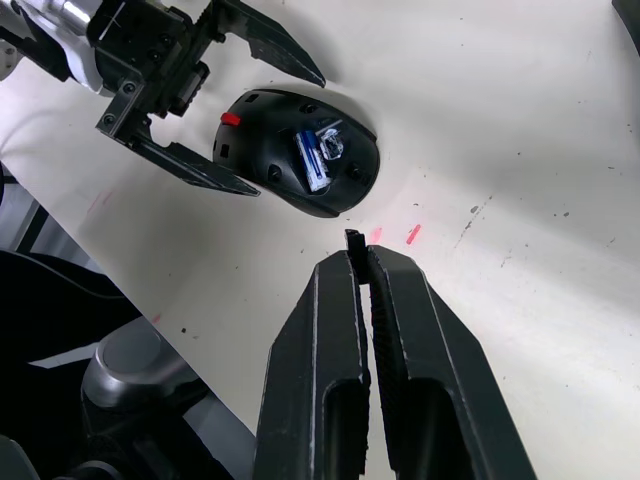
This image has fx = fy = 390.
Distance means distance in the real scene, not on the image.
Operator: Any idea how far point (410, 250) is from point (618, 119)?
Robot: approx. 11.0 centimeters
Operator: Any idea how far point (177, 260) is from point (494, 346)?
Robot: approx. 19.4 centimeters
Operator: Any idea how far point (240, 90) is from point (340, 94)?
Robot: approx. 7.6 centimeters
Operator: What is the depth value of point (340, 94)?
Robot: approx. 23.7 centimeters
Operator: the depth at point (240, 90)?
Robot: approx. 26.9 centimeters
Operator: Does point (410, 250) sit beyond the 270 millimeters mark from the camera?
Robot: no
